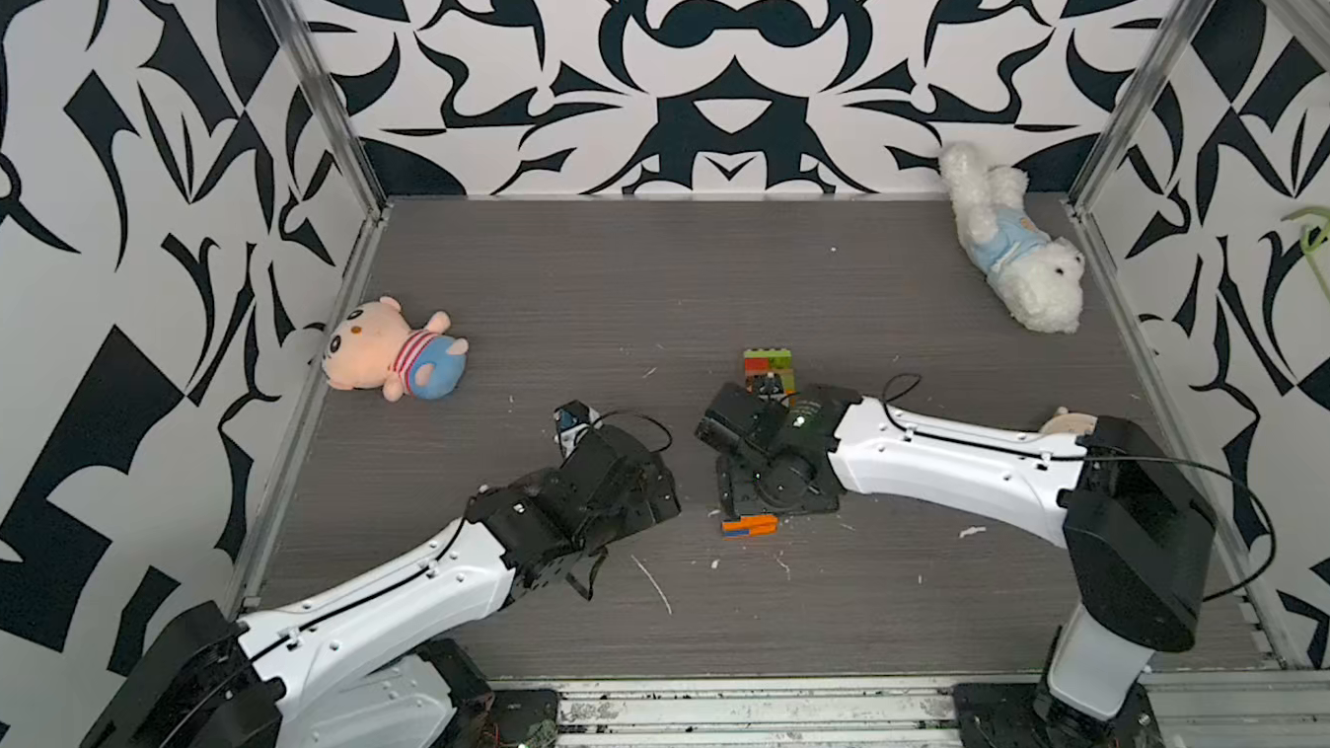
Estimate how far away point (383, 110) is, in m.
1.13
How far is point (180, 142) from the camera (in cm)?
81.9
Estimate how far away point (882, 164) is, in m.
1.23
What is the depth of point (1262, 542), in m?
0.90
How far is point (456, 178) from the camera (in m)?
1.25
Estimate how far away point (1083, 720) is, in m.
0.65
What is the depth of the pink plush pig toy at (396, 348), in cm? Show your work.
Actual size ≈ 18.7 cm
Edge pixels: (323, 333), (468, 364)
Apparent size = √((468 - 323)² + (364 - 333)²) = 148 px
Focal length ≈ 750 px
Depth = focal length × actual size / apparent size = 750 × 18.7 / 148 = 94.8 cm
